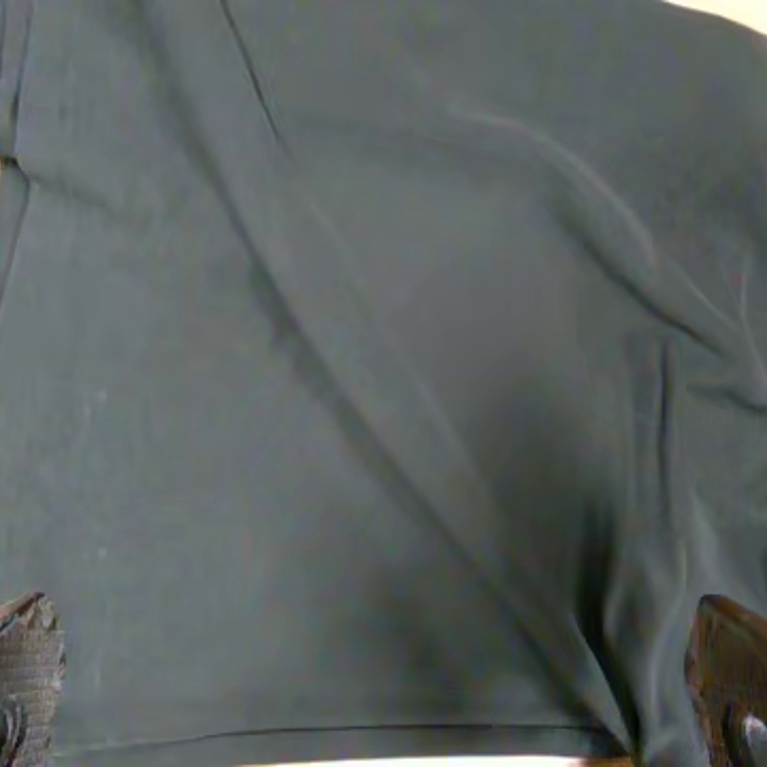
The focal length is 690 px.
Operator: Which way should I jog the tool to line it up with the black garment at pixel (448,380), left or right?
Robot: Should be right.
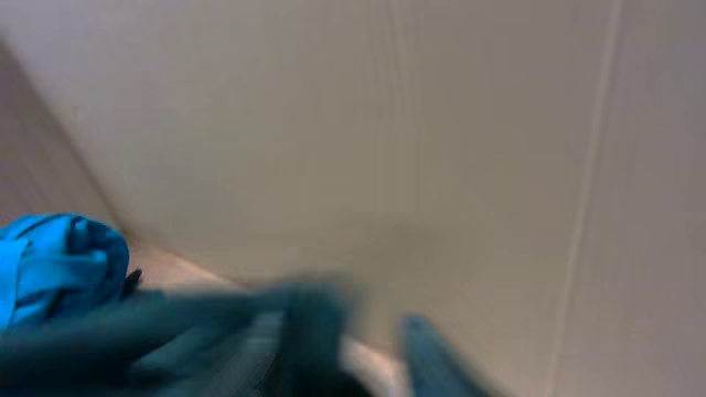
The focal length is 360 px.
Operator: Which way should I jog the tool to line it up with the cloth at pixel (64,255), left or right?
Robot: Should be left.
